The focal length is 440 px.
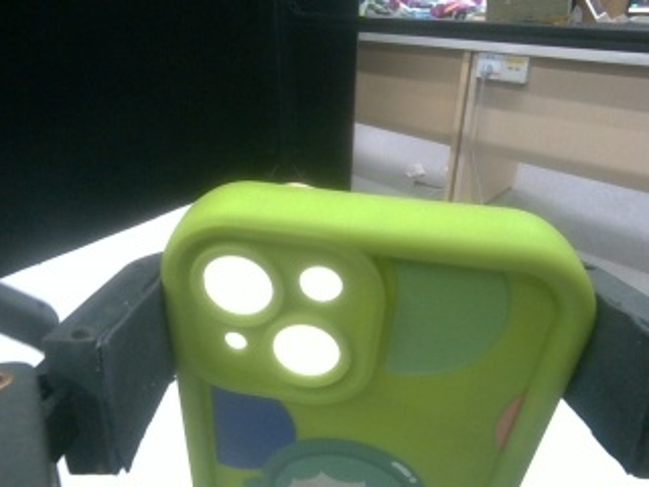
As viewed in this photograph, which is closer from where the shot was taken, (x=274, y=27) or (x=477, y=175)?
(x=274, y=27)

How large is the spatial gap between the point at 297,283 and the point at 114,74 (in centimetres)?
114.6

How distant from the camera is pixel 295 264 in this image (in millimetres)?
76

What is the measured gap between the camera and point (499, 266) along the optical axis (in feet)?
0.237

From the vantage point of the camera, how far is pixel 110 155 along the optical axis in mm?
1077

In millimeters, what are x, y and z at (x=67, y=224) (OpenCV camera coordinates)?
(-615, -46, 1037)

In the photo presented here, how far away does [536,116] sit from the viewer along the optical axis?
1472 millimetres

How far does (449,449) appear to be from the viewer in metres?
0.089

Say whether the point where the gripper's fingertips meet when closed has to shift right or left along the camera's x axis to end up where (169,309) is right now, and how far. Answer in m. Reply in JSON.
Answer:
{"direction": "left", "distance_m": 0.036}

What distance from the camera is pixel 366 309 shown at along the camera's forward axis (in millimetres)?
77

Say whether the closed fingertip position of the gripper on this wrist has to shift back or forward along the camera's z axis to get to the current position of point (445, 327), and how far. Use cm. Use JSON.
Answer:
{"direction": "back", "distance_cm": 3.3}

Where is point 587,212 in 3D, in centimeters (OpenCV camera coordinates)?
(115.2, -13.8, 195.1)

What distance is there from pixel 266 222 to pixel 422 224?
0.026 metres

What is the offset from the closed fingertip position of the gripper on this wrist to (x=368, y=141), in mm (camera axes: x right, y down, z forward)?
(249, -610, 2491)

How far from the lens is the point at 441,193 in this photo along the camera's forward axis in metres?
2.082

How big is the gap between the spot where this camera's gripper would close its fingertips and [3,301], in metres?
0.164

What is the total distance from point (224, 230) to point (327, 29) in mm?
1399

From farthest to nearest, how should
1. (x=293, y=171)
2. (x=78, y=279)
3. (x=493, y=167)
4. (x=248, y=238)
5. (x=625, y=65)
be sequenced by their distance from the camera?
(x=493, y=167) → (x=293, y=171) → (x=625, y=65) → (x=78, y=279) → (x=248, y=238)

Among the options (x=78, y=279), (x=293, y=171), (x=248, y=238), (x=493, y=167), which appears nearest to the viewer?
(x=248, y=238)

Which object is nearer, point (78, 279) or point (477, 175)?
point (78, 279)

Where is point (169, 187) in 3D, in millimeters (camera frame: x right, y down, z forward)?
(-445, -160, 1252)

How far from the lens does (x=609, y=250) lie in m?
1.688

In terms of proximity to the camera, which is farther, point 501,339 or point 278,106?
point 278,106

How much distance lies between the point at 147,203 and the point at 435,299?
1.245 metres

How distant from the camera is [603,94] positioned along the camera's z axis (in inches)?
52.21

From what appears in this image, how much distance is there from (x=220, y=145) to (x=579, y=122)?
1133 millimetres
